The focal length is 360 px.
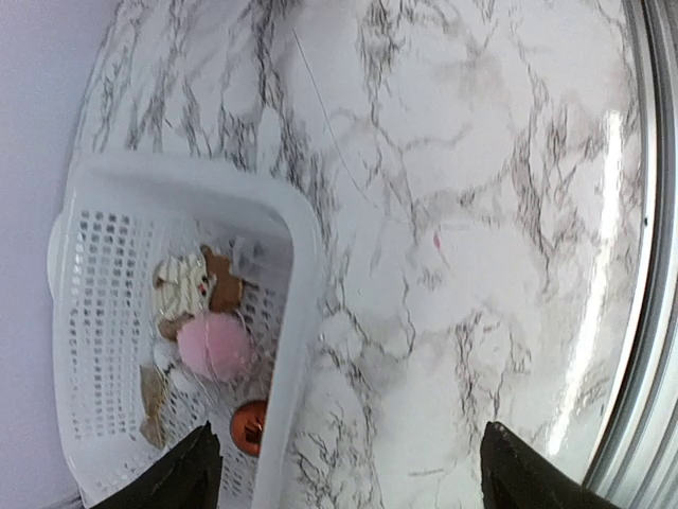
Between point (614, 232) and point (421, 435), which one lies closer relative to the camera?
point (614, 232)

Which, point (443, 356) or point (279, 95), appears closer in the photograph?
point (443, 356)

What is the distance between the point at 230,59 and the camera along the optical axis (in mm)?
313

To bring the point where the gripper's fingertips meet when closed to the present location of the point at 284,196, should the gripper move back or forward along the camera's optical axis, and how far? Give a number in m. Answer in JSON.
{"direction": "forward", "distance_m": 0.074}

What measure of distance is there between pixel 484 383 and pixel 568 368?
6.0 cm

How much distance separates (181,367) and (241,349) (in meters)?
0.11

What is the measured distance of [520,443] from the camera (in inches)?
2.97

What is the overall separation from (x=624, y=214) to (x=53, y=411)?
2.709 ft

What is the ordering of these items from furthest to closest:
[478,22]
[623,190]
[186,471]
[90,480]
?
[90,480] > [478,22] > [623,190] > [186,471]

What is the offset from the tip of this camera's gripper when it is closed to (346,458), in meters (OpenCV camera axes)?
(0.000, 0.108, 0.170)

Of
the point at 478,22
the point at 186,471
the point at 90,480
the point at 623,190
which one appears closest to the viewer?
the point at 186,471

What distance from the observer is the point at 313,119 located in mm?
276

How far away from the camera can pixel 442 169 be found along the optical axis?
0.24m

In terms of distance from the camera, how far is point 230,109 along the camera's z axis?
1.014 ft

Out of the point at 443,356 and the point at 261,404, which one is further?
the point at 261,404

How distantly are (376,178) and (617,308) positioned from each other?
0.641 ft

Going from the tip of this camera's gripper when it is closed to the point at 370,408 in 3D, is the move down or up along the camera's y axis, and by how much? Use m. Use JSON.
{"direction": "down", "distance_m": 0.058}

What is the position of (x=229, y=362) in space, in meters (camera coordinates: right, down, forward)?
(-0.091, 0.079, 0.263)

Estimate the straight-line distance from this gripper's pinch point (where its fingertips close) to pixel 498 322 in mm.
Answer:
166

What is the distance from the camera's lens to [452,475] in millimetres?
231

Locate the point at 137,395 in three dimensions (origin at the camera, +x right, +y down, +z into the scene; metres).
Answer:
(-0.243, 0.155, 0.348)

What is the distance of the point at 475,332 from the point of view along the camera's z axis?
229mm

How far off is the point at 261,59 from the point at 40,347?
0.57 m

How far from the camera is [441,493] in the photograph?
0.23m

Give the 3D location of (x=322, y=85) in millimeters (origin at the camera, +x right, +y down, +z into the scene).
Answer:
(-19, -147, 273)

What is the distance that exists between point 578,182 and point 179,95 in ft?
1.28

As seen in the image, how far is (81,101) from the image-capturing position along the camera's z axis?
43.5 centimetres
